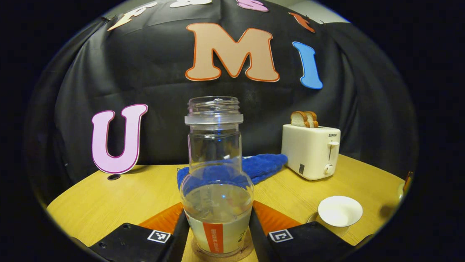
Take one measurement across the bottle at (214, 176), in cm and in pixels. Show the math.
Physical size ≈ 4.7 cm
Endpoints: (185, 176), (248, 176)
Apparent size = 248 - 185 = 63 px
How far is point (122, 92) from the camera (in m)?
0.368
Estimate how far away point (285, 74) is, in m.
0.418
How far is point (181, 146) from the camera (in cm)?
45.8
